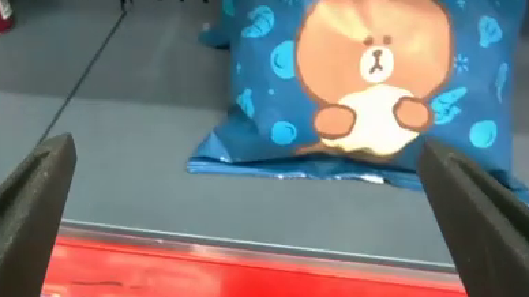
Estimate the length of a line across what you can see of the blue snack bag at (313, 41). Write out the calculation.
Real size ≈ 24.8 cm
Edges: (203, 34), (513, 55)
Size in pixels = √((513 − 203)² + (55 − 34)²) = 311 px
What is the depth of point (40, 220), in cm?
10.0
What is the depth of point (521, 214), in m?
0.09
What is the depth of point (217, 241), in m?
0.26
